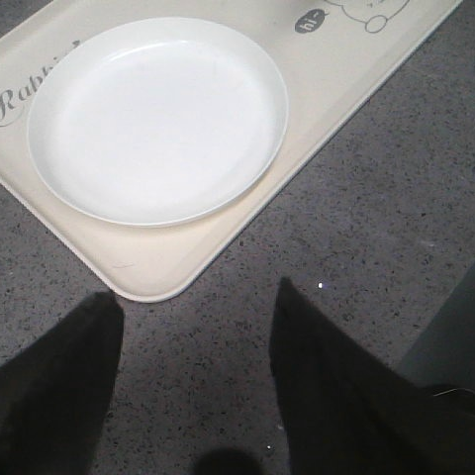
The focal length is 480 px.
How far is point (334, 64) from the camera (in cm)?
37.1
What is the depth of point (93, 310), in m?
0.105
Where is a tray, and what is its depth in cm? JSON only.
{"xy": [335, 51], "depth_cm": 37.6}
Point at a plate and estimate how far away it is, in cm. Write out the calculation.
Pixel: (157, 123)
Edges: (28, 121), (286, 121)
Span in pixels = 286 − 28 = 258 px
Actual span ≈ 18.4 cm
Distance from the camera = focal length × actual span / span in pixels = 480 × 18.4 / 258 = 34.2 cm
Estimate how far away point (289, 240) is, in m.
0.306
